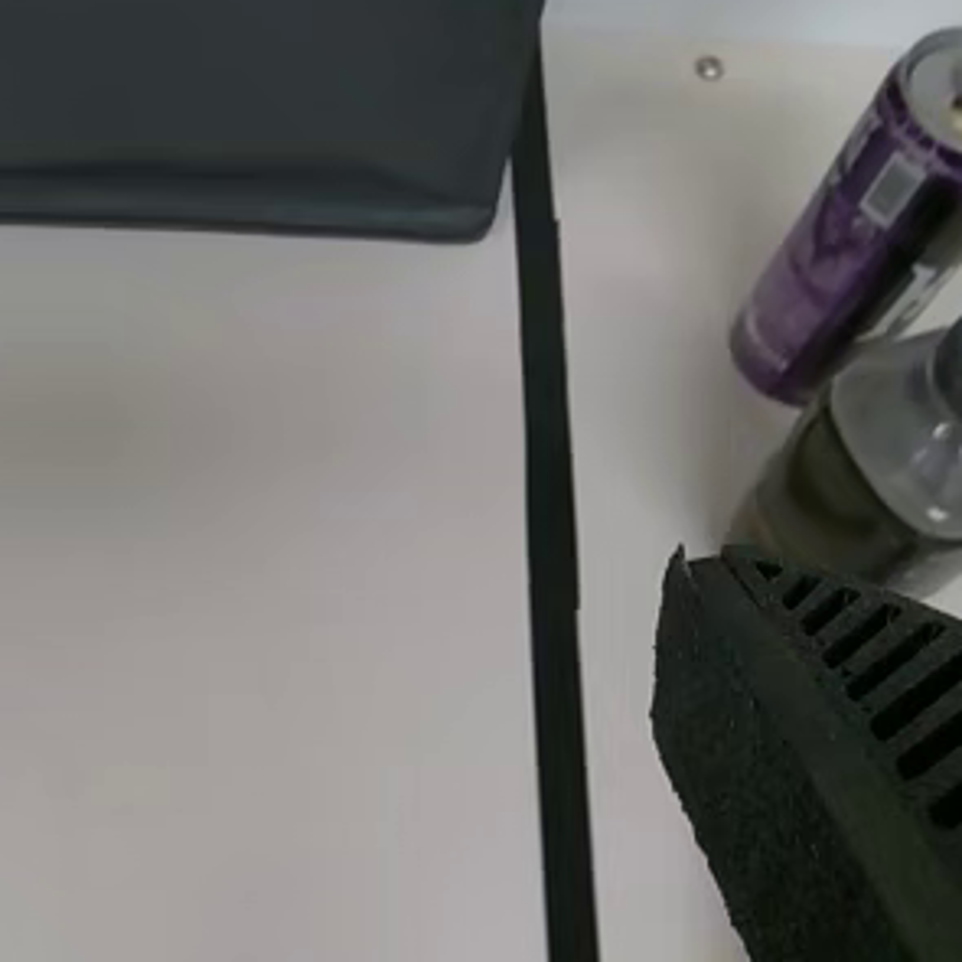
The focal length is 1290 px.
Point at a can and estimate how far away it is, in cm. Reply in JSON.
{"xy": [960, 128], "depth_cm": 39.0}
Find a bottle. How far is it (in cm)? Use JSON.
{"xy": [934, 448], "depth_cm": 35.6}
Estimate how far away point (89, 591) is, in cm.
46.8
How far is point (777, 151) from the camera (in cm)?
57.7
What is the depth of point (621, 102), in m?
0.58
